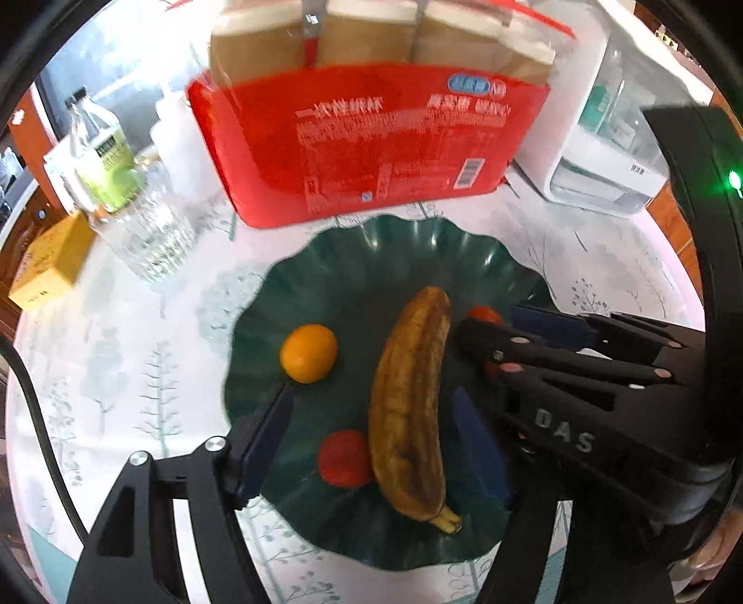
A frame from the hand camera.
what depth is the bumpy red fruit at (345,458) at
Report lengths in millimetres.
I'd estimate 130 millimetres.
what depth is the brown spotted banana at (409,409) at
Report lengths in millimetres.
I'd estimate 128 millimetres.
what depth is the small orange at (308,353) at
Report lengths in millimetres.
I'd estimate 158 millimetres.
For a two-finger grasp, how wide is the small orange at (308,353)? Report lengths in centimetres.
Around 3.2 centimetres, I'd say.
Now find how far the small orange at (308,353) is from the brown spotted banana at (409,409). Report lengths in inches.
roughly 2.6 inches
